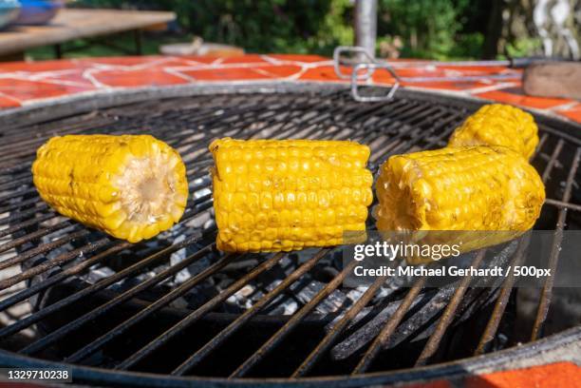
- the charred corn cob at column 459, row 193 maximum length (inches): 3.6
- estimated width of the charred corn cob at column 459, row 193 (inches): 2.2
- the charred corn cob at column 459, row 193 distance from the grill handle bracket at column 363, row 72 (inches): 14.2
